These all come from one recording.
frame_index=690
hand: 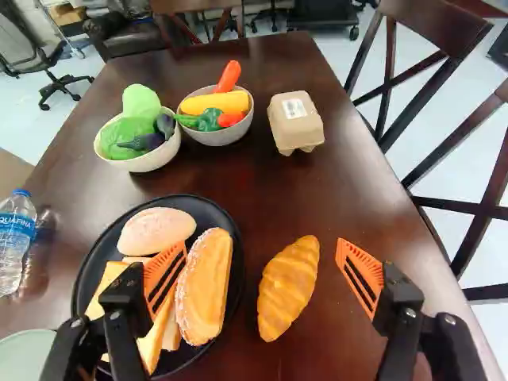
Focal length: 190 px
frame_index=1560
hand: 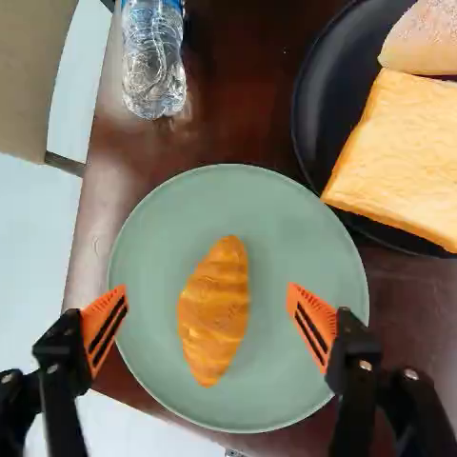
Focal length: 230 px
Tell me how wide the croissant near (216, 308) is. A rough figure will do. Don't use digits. sixty-six millimetres
